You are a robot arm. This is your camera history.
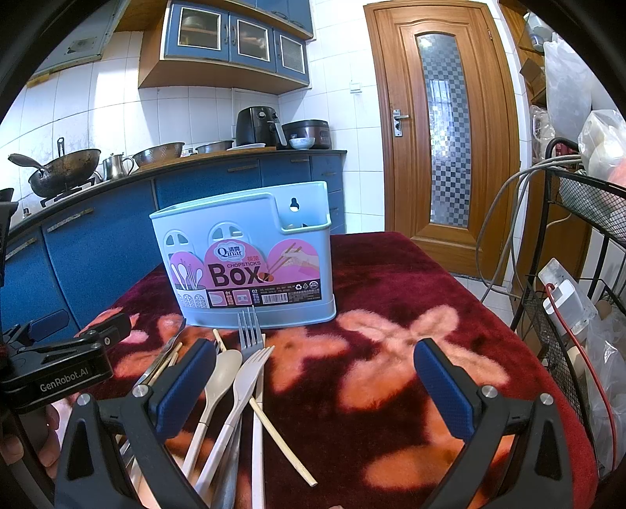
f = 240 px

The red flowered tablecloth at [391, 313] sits 25.7 cm from the camera.
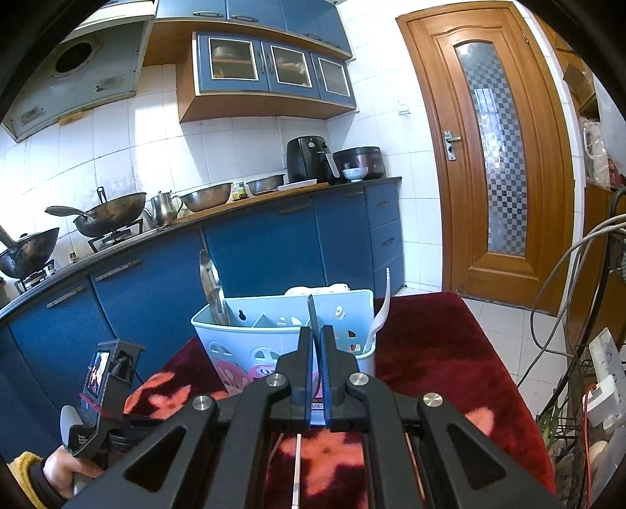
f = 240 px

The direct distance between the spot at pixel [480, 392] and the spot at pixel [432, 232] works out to 137.3 cm.
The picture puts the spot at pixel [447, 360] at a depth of 28.7 cm.
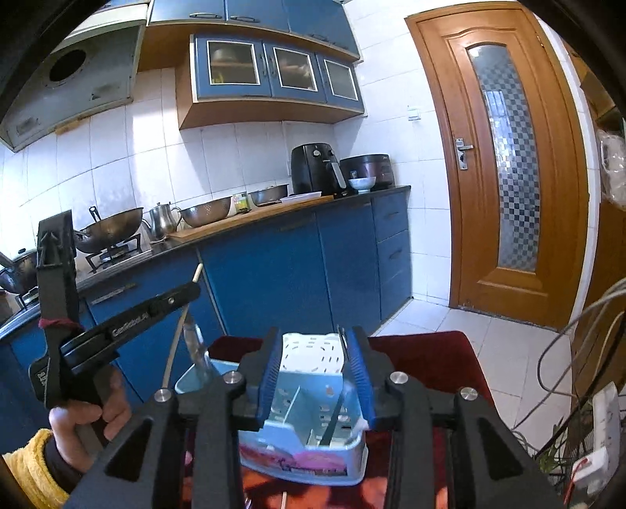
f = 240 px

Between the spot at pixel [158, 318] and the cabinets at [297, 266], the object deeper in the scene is the cabinets at [297, 266].
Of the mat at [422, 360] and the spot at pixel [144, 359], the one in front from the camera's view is the mat at [422, 360].
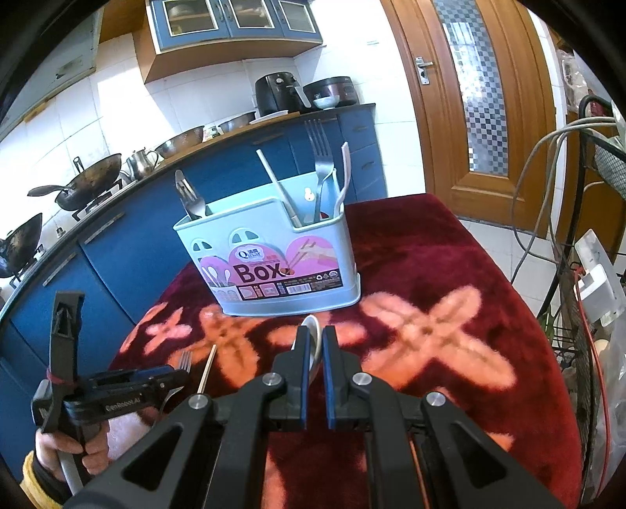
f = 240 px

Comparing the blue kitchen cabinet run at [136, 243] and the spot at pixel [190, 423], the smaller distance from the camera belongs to the spot at pixel [190, 423].
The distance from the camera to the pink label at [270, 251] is 23.4 cm.
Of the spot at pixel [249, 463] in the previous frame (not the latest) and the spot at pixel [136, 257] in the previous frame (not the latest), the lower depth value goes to the spot at pixel [249, 463] in the previous frame (not the latest).
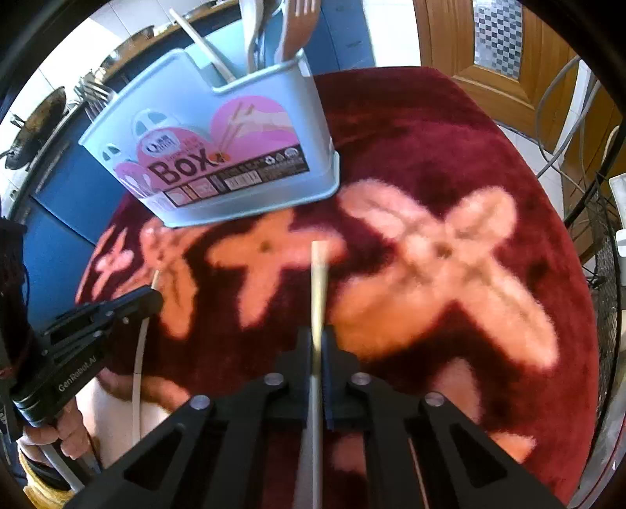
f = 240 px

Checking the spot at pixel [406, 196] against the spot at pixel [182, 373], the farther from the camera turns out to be the spot at pixel [406, 196].
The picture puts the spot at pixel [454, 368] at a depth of 9.7 cm.
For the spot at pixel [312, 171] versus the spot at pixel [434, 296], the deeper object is the spot at pixel [312, 171].
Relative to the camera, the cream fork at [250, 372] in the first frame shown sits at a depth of 17.1 cm.
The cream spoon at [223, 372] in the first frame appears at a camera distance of 17.5 cm.
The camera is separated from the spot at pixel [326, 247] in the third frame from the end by 98.3 cm.
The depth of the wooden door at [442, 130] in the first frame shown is 108.5 cm.
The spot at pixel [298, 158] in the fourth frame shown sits 94.9 cm from the camera.
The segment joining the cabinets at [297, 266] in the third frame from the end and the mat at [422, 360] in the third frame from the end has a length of 61.4 cm.
